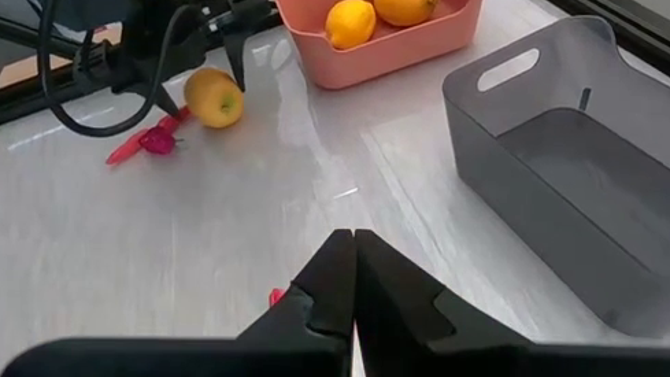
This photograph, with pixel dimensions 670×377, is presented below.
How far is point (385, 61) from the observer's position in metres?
0.445

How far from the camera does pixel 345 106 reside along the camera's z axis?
0.450 metres

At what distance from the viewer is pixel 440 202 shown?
35.3 cm

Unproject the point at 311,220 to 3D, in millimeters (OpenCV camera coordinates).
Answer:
(-20, 25, 366)

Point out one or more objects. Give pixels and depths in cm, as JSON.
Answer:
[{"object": "orange-brown plastic bin", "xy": [381, 14], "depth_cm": 50.1}, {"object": "dark grey bin", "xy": [599, 166], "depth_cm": 34.5}]

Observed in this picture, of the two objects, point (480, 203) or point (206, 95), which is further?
point (206, 95)

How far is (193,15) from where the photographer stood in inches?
12.79

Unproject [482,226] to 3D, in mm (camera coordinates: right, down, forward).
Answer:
(108, 28, 333)

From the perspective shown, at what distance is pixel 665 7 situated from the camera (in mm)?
1769

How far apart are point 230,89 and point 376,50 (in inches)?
5.87

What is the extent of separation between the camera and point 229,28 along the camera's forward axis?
374 millimetres

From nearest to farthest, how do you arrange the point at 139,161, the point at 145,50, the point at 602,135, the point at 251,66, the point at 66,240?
the point at 145,50
the point at 602,135
the point at 66,240
the point at 139,161
the point at 251,66

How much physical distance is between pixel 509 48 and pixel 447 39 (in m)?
0.124

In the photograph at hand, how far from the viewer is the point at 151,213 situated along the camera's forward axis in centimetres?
40.5

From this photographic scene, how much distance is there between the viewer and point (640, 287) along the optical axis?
8.72 inches

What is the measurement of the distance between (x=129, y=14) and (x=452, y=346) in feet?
0.981

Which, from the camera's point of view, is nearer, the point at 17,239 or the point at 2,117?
the point at 17,239

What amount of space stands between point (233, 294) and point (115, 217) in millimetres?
160
